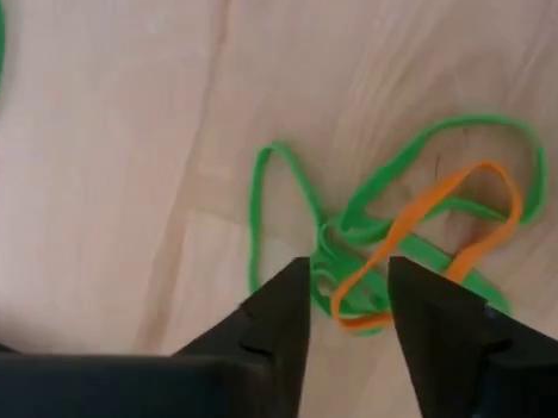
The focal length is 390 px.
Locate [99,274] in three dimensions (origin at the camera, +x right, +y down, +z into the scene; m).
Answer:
(-0.080, 0.030, 0.181)

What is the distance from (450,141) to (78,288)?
0.570 feet

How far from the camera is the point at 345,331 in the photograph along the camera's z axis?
153mm

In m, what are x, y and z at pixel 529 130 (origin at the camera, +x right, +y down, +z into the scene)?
(0.077, -0.024, 0.112)

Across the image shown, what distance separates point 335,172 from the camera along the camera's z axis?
0.440 ft

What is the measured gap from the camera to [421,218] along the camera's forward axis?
12.5 centimetres

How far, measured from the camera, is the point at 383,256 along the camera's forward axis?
5.20 inches

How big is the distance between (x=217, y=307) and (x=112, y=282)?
2.00 inches

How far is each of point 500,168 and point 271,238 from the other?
83 millimetres

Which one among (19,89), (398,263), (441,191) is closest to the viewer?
(398,263)

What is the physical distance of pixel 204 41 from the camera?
5.24 inches

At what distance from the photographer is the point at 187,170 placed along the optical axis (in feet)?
0.495

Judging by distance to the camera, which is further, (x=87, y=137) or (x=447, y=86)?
(x=87, y=137)

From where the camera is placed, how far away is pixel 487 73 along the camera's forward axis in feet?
0.364

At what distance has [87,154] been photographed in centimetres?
16.2

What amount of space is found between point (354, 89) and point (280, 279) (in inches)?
2.74

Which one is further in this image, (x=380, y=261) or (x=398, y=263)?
(x=380, y=261)

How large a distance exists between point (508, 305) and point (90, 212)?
0.170 meters

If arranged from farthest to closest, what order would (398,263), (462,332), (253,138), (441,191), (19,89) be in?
(19,89)
(253,138)
(441,191)
(398,263)
(462,332)

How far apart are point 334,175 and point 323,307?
0.052 m

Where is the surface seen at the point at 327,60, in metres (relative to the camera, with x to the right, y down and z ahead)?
(0.016, -0.048, 0.123)

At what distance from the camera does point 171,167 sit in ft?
0.500

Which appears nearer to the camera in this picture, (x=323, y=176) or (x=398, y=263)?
(x=398, y=263)
